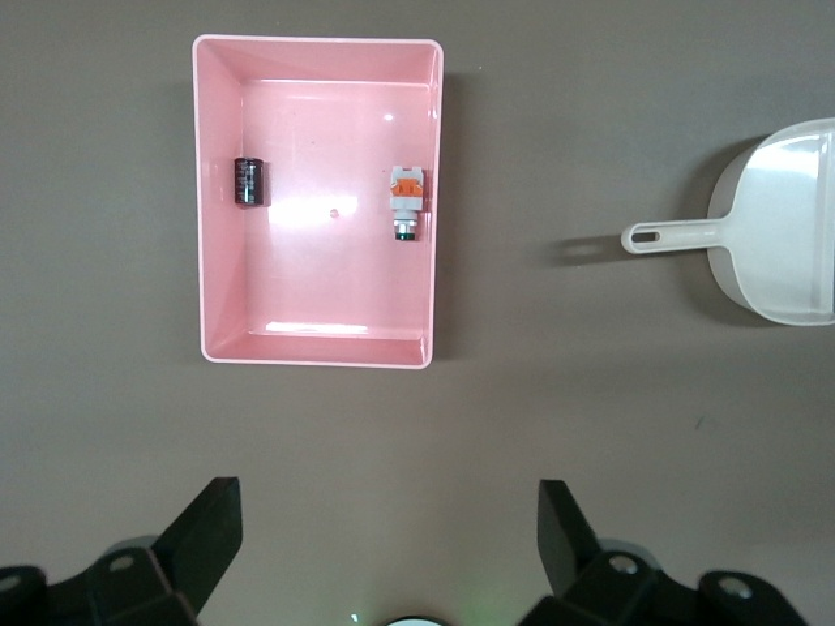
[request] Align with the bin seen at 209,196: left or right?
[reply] Left, judging by the image.
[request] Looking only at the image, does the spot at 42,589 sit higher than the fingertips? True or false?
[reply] False.
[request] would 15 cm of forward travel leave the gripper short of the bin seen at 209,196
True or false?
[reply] true
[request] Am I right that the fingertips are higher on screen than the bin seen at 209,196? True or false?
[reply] False.
